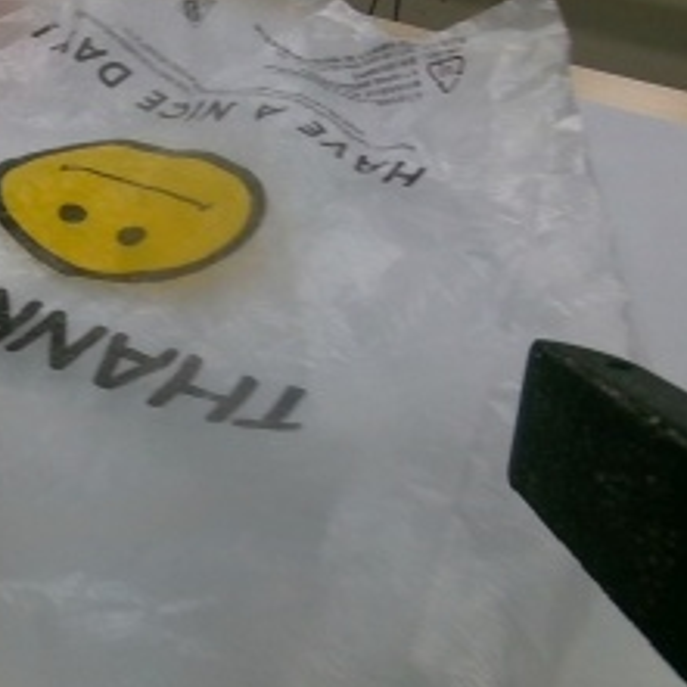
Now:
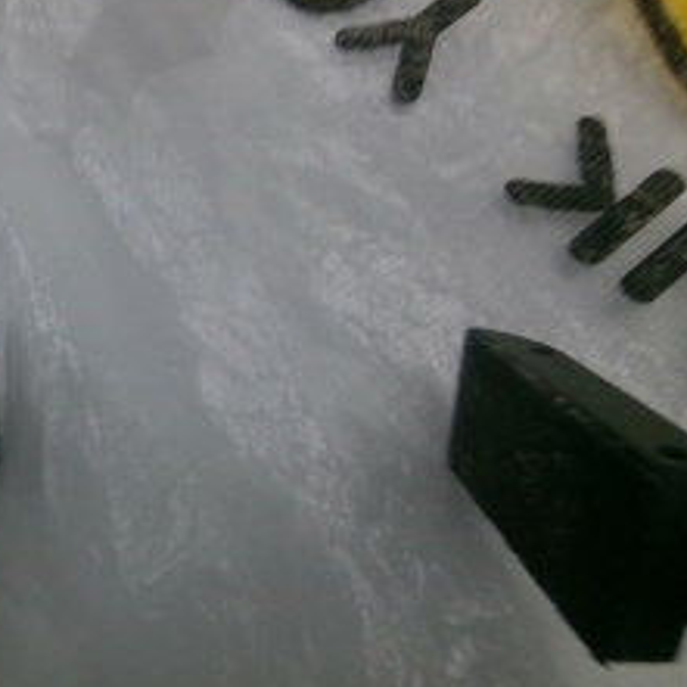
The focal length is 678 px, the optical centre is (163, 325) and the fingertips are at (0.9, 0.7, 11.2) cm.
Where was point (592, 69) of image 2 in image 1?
[0, 264]
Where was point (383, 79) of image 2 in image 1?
out of view
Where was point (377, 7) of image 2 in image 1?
out of view
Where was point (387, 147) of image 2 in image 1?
out of view
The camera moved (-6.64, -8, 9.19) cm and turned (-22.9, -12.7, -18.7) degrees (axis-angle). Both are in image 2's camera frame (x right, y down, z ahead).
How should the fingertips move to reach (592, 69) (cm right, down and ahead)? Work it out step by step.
In image 1: (0, 264)
Lens distortion: small
With the camera's turn undone = (0, 264) rotated by (22.9, 12.7, 18.7) degrees = (220, -58)
Parallax in x = 220 − 592 = -372 px
Pixels from centre = 220 − 163 = 57 px
Depth = (focal length × move right − pixels from centre × move ahead) ÷ parallax = (678 × (-6.64) − 57 × 9.19) ÷ (-372) = (-4501.92 − 523.83) ÷ (-372) = -5025.75 ÷ (-372) = 13.5 cm
Right of the camera = (x − centre x) × depth ÷ focal length = (592 − 163) × 13.5 ÷ 678 = 8.5 cm
Down from the camera = (y − centre y) × depth ÷ focal length = (69 − 325) × 13.5 ÷ 678 = -5.1 cm
Offset = (right, down, depth) − fingertips = (8.5, -5.1, 13.5) − (0.9, 0.7, 11.2) = (7.6, -5.8, 2.3) cm
If I closed now, would that point be between the fingertips? no
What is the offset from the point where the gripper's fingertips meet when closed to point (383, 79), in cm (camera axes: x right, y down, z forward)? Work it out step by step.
In image 1: out of view, so can't triangulate
Depth by eye ≈ 13.8 cm
Right of the camera = (x − centre x) × depth ÷ focal length = (383 − 163) × 13.8 ÷ 678 = 4.5 cm
Down from the camera = (y − centre y) × depth ÷ focal length = (79 − 325) × 13.8 ÷ 678 = -5.0 cm
Offset = (right, down, depth) − fingertips = (4.5, -5.0, 13.8) − (0.9, 0.7, 11.2) = (3.6, -5.7, 2.6) cm
If I closed now, would that point be between the fingertips? no
